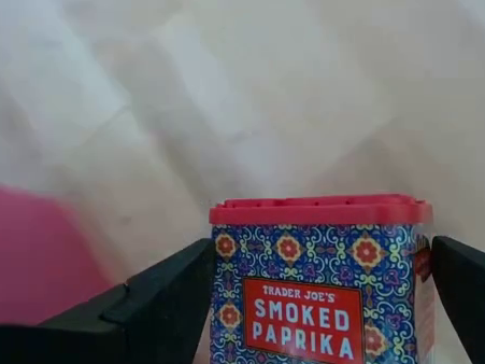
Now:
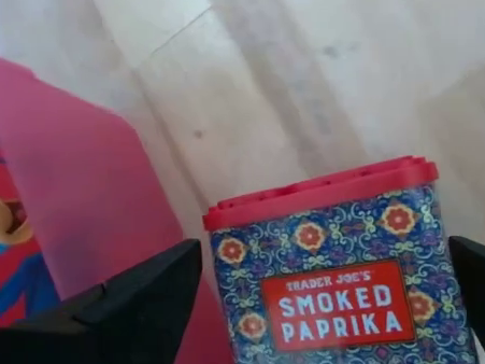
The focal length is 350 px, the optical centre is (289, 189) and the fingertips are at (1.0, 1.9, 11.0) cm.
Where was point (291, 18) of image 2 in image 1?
[200, 113]
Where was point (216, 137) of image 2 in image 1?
[141, 223]
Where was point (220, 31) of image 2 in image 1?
[136, 127]
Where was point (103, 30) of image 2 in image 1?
[28, 130]
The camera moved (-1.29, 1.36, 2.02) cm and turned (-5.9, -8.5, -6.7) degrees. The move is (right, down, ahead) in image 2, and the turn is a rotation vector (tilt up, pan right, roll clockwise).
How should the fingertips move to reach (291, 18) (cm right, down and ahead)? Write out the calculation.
In image 1: (200, 113)
Lens distortion: small
With the camera's turn undone = (200, 113) rotated by (5.9, 8.5, 6.7) degrees = (263, 70)
Parallax in y = 70 - 18 = 52 px
Pixels from centre = 70 - 189 = -119 px
Depth = (focal length · move down - pixels from centre · move ahead) / parallax = (350 · 1.36 - (-119) · 2.02) / 52 = (476 - (-240.38)) / 52 = 716.38 / 52 = 13.8 cm
Right of the camera = (x - centre x) · depth / focal length = (291 - 289) · 13.8 / 350 = 0.1 cm
Down from the camera = (y - centre y) · depth / focal length = (18 - 189) · 13.8 / 350 = -6.7 cm
From the fingertips = (right, down, depth) - fingertips = (0.1, -6.7, 13.8) - (1.0, 1.9, 11.0) = (-0.9, -8.6, 2.8) cm
Would the fingertips close on that exact spot? no
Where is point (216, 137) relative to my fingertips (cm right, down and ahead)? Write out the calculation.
In image 1: (141, 223)
Lens distortion: small
With the camera's turn undone = (141, 223) rotated by (5.9, 8.5, 6.7) degrees = (198, 172)
Parallax in y = 172 - 137 = 35 px
Pixels from centre = 172 - 189 = -17 px
Depth = (focal length · move down - pixels from centre · move ahead) / parallax = (350 · 1.36 - (-17) · 2.02) / 35 = (476 - (-34.34)) / 35 = 510.34 / 35 = 14.6 cm
Right of the camera = (x - centre x) · depth / focal length = (216 - 289) · 14.6 / 350 = -3.0 cm
Down from the camera = (y - centre y) · depth / focal length = (137 - 189) · 14.6 / 350 = -2.2 cm
From the fingertips = (right, down, depth) - fingertips = (-3.0, -2.2, 14.6) - (1.0, 1.9, 11.0) = (-4.0, -4.1, 3.6) cm
Would the fingertips close on that exact spot? no
